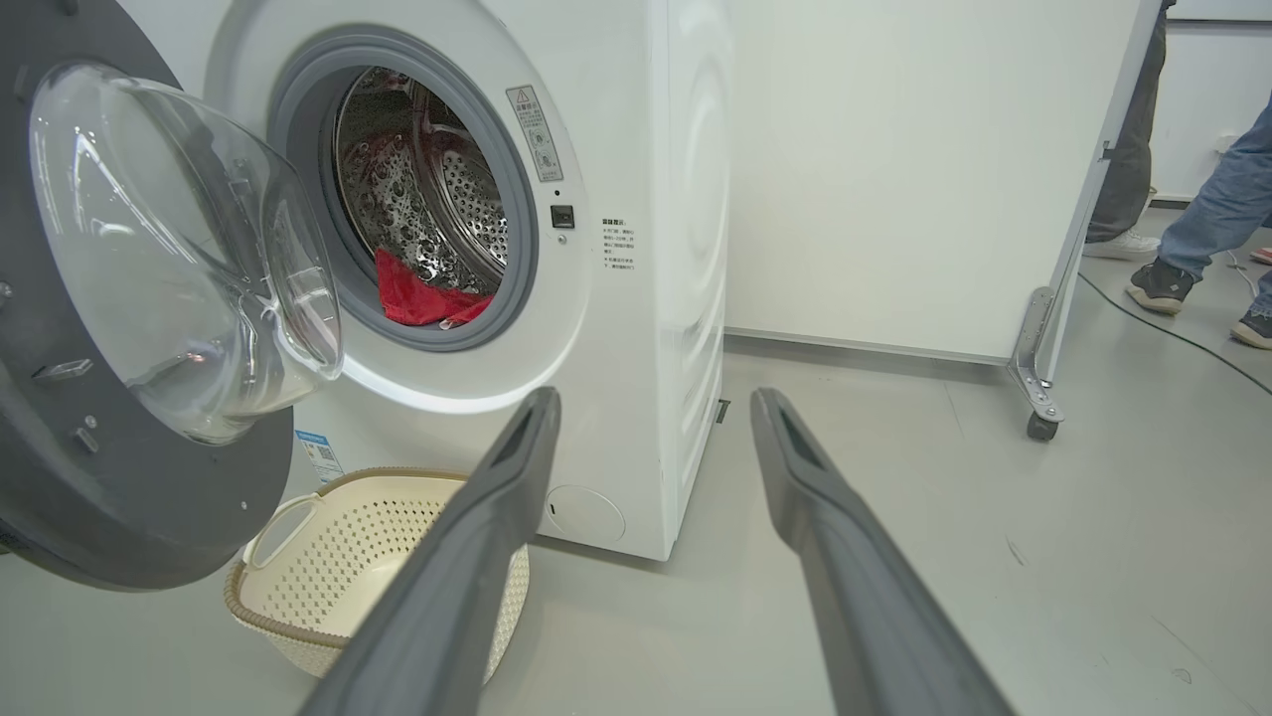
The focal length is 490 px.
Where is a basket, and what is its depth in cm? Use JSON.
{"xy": [299, 596], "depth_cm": 55.9}
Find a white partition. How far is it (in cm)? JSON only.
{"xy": [915, 169], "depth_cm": 83.2}
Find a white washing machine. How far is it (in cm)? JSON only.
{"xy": [636, 299], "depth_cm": 45.8}
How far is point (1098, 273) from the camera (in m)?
1.525
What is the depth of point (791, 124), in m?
0.848
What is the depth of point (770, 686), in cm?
52.9
